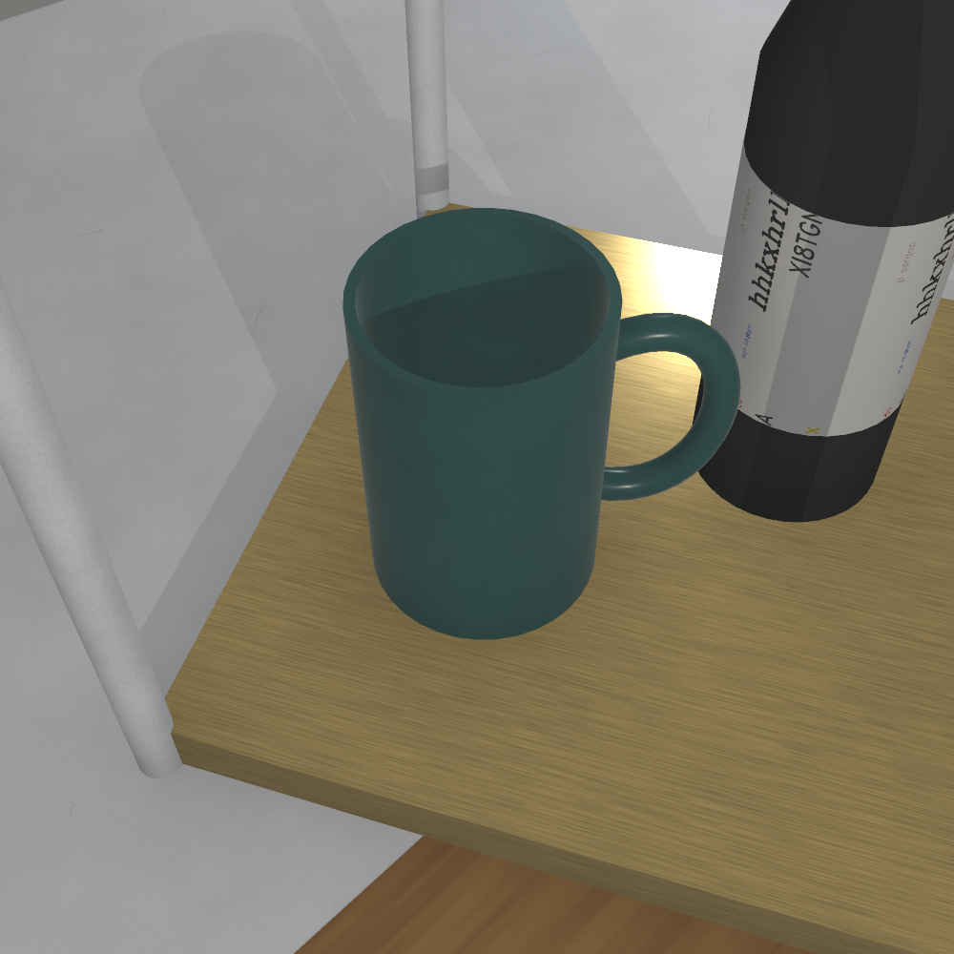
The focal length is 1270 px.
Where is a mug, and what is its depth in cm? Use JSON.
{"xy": [506, 456], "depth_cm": 30.3}
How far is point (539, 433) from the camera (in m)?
0.301
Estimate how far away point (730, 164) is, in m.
0.537
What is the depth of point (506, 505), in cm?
31.8
